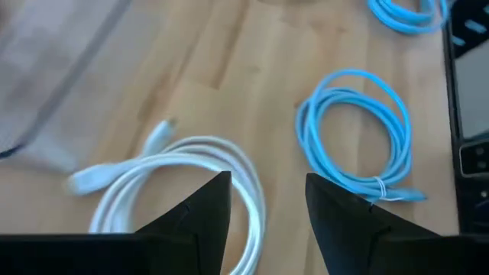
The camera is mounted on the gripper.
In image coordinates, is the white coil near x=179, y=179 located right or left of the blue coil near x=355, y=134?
left
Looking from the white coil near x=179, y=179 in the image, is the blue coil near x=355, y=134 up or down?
up
